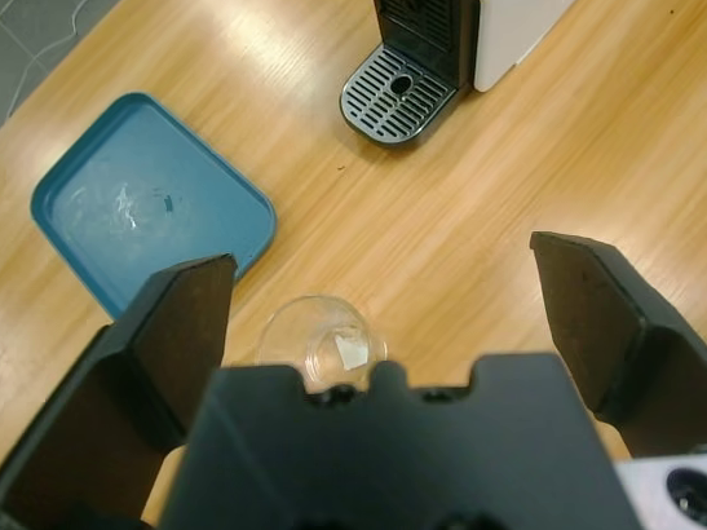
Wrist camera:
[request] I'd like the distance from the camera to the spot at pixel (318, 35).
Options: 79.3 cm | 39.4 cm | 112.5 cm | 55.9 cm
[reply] 39.4 cm
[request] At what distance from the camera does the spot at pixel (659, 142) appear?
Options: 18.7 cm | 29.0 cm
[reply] 29.0 cm
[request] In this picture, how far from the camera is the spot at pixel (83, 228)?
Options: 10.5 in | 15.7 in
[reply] 15.7 in
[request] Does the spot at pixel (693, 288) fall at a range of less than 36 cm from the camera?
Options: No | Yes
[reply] Yes
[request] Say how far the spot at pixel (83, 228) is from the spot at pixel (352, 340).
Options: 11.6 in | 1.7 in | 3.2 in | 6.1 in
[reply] 11.6 in
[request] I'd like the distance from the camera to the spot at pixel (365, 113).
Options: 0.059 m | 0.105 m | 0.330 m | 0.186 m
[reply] 0.330 m
